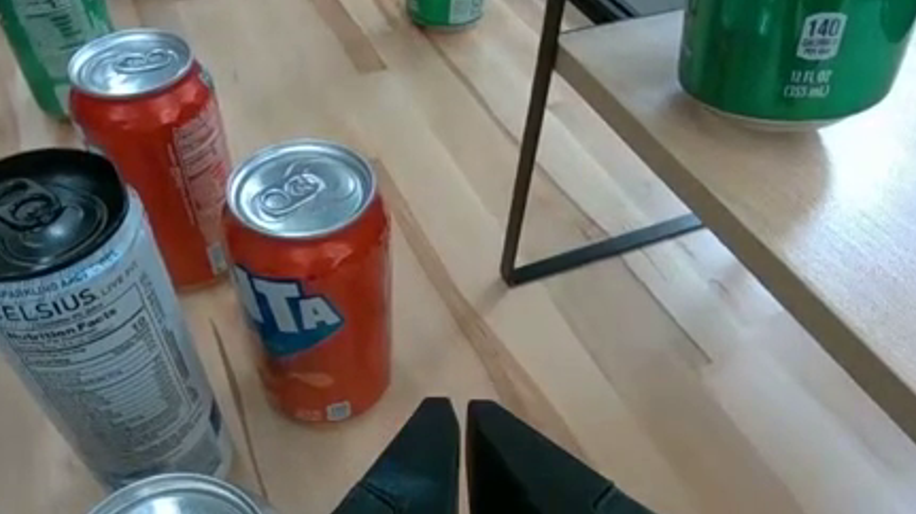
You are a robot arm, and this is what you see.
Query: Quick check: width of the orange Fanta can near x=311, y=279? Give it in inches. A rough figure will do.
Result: Approx. 2 in.
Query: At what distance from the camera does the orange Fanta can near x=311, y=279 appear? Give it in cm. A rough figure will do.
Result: Approx. 25 cm.
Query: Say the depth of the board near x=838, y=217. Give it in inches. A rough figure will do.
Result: Approx. 8 in.
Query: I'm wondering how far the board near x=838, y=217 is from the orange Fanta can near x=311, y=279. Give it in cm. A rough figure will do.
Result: Approx. 17 cm.
